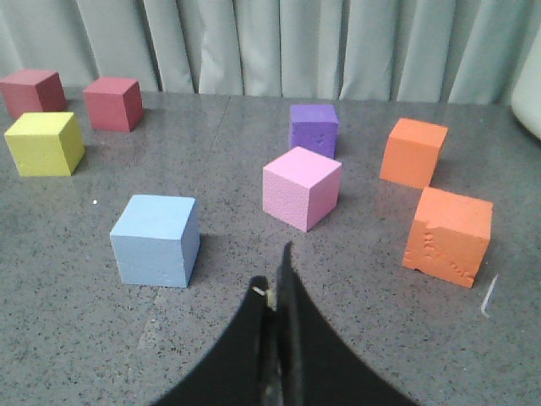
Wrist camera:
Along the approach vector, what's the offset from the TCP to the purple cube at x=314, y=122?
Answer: 42.9 cm
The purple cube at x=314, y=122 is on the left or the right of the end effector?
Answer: right
